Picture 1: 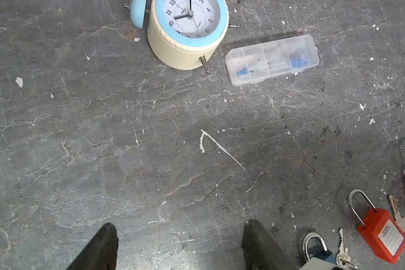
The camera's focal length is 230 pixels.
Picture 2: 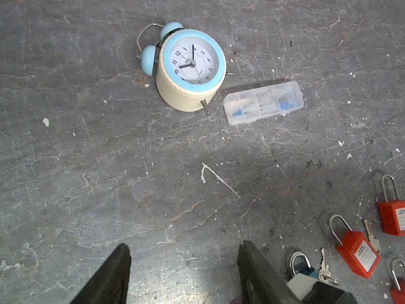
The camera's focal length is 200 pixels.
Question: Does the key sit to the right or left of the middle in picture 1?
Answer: Right

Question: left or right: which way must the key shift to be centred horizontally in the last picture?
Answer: Left

